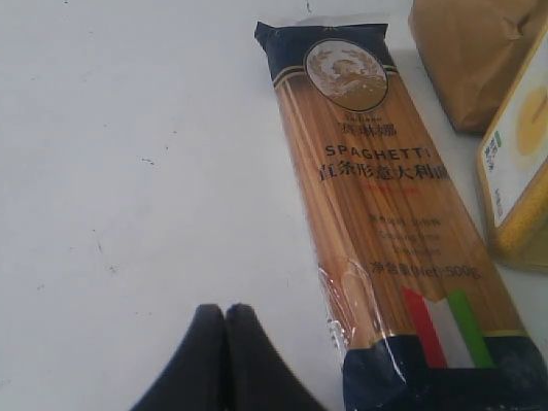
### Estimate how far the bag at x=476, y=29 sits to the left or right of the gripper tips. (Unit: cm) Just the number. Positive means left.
-15.3

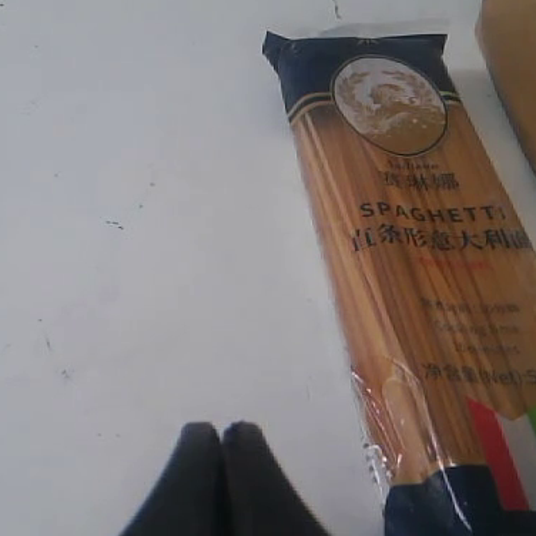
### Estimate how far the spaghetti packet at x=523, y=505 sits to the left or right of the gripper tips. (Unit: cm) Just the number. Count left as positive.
-6.9

